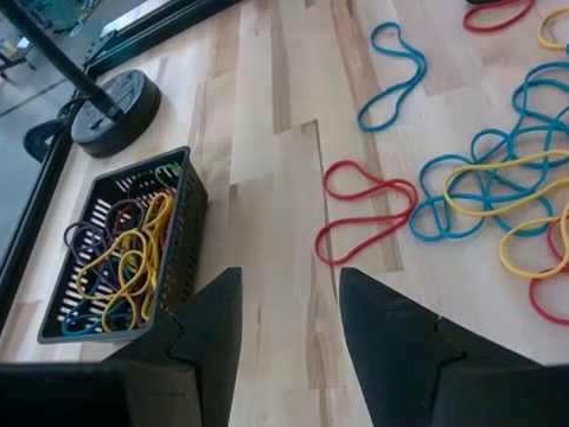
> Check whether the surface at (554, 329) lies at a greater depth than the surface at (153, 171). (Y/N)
N
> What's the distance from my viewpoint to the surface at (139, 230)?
The surface at (139, 230) sits 30.2 cm from the camera.
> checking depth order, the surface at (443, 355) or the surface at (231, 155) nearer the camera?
Of the surface at (443, 355) and the surface at (231, 155), the one in front from the camera's view is the surface at (443, 355).
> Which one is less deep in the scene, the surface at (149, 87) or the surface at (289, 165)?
Looking at the surface at (149, 87) and the surface at (289, 165), what sits nearer the lens is the surface at (289, 165).
